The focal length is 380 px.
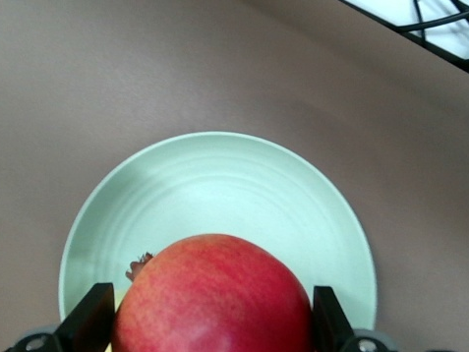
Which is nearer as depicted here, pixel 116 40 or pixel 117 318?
pixel 117 318

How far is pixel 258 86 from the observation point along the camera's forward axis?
30.5 cm

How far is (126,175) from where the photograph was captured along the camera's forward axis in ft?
0.95

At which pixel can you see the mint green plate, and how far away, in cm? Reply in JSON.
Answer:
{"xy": [220, 187], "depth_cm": 29.7}

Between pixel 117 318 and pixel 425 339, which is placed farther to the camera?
pixel 425 339

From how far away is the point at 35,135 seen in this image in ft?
1.04

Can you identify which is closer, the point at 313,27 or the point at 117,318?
the point at 117,318

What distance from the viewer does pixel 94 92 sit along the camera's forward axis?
315mm

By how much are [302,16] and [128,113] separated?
164mm

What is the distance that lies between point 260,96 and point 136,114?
0.338ft

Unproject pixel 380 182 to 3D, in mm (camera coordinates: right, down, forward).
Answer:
(114, 5, 294)

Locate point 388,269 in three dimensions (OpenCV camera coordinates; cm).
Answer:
(11.8, 7.1, 29.0)

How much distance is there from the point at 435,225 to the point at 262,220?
132 mm

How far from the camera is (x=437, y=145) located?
0.29 m

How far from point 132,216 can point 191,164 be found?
0.201 ft

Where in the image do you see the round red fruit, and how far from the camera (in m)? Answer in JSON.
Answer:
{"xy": [216, 316], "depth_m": 0.125}

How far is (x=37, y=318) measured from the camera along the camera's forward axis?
31.0 cm

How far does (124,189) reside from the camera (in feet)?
0.96

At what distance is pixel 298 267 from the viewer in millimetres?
292
